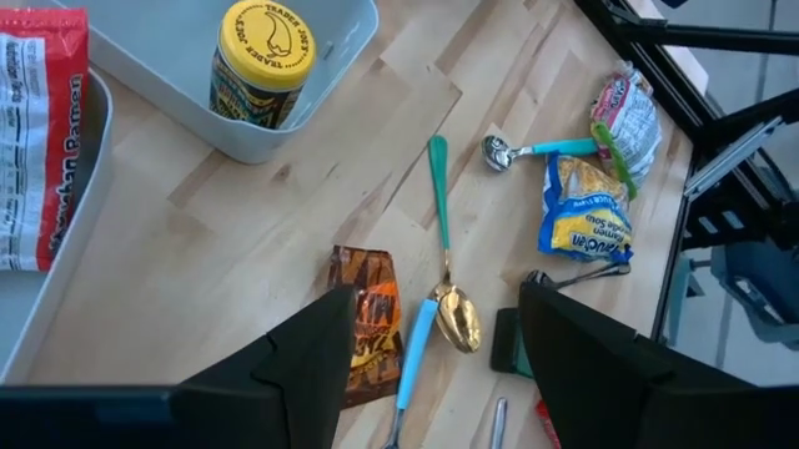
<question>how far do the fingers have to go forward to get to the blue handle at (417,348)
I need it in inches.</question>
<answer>Something like 6.9 in.</answer>
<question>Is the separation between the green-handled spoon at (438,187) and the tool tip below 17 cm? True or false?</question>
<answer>False</answer>
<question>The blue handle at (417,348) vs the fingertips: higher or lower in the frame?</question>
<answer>In the frame, the blue handle at (417,348) appears lower than the fingertips.</answer>
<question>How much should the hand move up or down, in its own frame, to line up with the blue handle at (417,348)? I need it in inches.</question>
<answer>The up/down offset of the blue handle at (417,348) from the tool axis, in the end effector's frame, is 5.8 in down.</answer>
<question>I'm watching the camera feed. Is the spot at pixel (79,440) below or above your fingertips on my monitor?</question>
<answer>In the photo, the spot at pixel (79,440) is below the fingertips.</answer>
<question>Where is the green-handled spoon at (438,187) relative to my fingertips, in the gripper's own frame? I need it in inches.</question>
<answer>Move the gripper 0.9 in right, 1.5 in down and 10.8 in forward.</answer>
